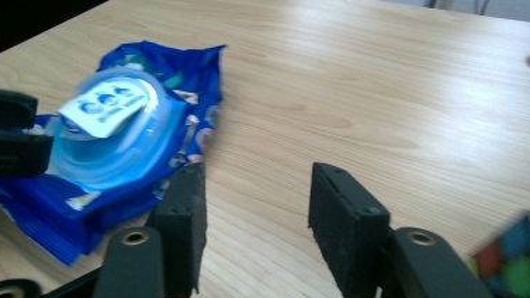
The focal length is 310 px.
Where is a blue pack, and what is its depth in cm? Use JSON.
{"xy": [63, 205], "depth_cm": 17.3}
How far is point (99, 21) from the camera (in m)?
0.425
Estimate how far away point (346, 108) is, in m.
0.261
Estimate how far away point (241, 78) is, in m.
0.304
